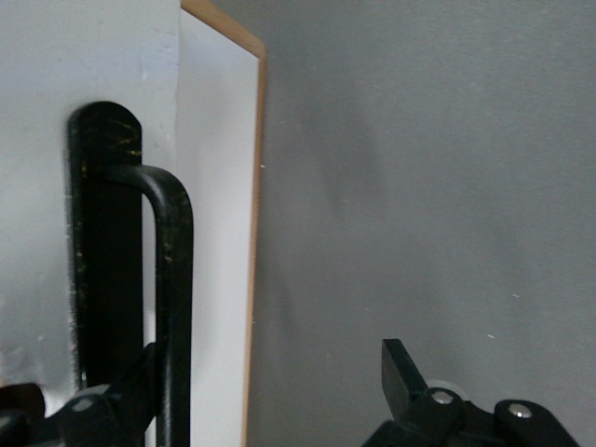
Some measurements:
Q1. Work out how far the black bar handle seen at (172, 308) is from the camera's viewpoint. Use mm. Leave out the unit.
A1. 115

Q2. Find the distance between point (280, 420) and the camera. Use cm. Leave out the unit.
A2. 31.0

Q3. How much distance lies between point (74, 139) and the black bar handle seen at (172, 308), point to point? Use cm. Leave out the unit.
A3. 6.9

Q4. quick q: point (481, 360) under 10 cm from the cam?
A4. no

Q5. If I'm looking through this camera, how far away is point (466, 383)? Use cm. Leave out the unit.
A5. 25.1

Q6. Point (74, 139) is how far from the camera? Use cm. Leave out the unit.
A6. 12.4

